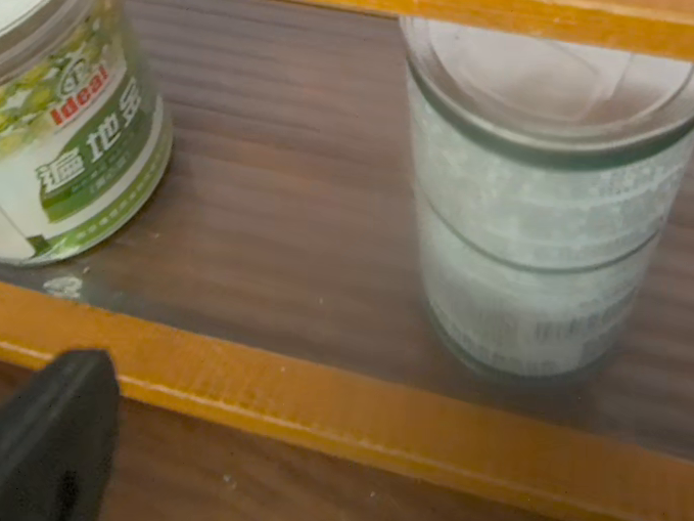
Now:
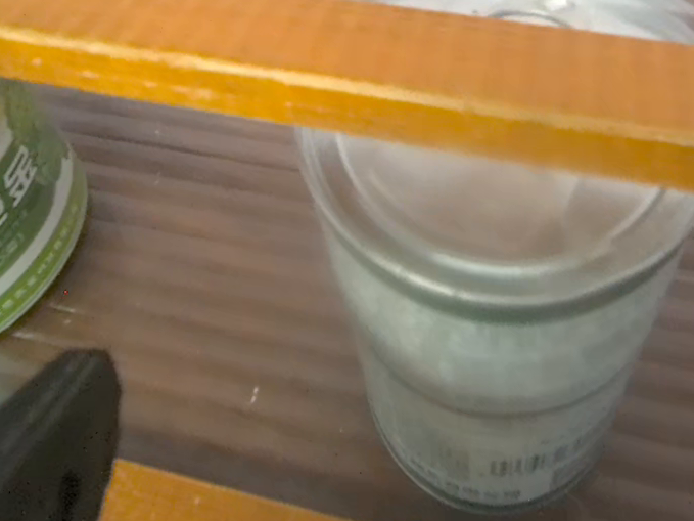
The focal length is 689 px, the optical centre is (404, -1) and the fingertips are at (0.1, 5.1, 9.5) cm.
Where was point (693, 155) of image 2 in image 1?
out of view
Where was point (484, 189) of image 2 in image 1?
[547, 81]
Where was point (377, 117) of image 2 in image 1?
[482, 8]
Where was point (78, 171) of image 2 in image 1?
[166, 110]
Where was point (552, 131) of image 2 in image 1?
[611, 16]
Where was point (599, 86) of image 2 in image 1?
out of view
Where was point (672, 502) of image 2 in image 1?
[677, 384]
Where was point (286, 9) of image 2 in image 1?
out of view
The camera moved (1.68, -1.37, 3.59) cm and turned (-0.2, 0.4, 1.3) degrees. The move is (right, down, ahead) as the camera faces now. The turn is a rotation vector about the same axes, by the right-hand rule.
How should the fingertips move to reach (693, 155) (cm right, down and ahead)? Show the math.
In image 1: out of view, so can't triangulate
Depth ≈ 7.7 cm
Right of the camera = (x - centre x) · depth / focal length = (693 - 404) · 7.7 / 689 = 3.2 cm
Down from the camera = (y - centre y) · depth / focal length = (155 - (-1)) · 7.7 / 689 = 1.7 cm
Offset = (right, down, depth) - fingertips = (3.2, 1.7, 7.7) - (0.1, 5.1, 9.5) = (3.1, -3.4, -1.8) cm
Would closing now pinch that exact spot? no
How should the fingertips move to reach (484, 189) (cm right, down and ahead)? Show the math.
In image 1: (547, 81)
Lens distortion: small
Without the rotation = (547, 81) rotated by (0.2, -0.4, -1.3) degrees = (544, 75)
Shift in y = 75 - 189 = -114 px
Pixels from centre = 75 - (-1) = 76 px
Depth = (focal length · move down - pixels from centre · move ahead) / shift = (689 · (-1.37) - 76 · 3.59) / (-114) = (-943.93 - 272.84) / (-114) = -1216.77 / (-114) = 10.7 cm
Right of the camera ≈ 1.2 cm
Down from the camera ≈ 2.8 cm
Offset = (right, down, depth) - fingertips = (1.2, 2.8, 10.7) - (0.1, 5.1, 9.5) = (1.1, -2.3, 1.2) cm
Would closing now pinch that exact spot? no
